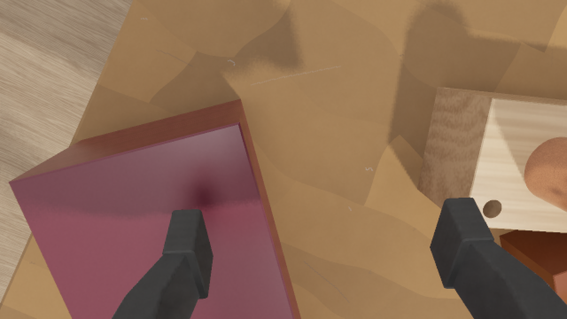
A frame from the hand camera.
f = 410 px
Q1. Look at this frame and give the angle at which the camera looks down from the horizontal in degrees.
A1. 74

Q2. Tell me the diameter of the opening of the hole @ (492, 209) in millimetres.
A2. 10

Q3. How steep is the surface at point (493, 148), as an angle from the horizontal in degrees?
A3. 0

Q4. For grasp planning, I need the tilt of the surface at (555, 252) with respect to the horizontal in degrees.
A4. 90

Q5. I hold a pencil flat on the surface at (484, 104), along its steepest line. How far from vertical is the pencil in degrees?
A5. 0

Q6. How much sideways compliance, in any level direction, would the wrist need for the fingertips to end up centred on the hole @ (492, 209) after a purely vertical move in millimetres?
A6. 93

